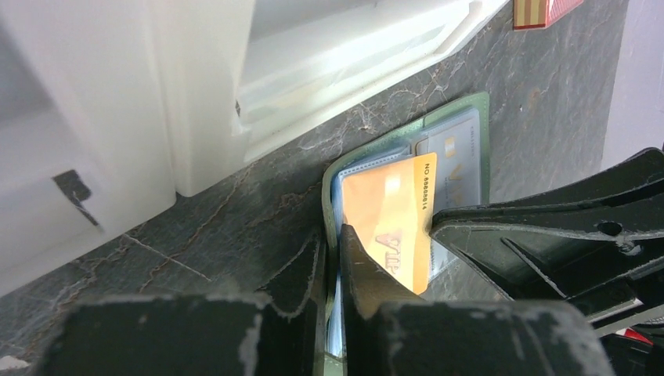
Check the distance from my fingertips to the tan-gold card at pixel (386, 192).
roughly 3.2 cm
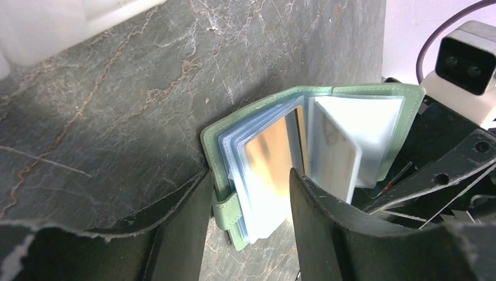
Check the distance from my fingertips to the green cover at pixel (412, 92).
roughly 11.6 cm
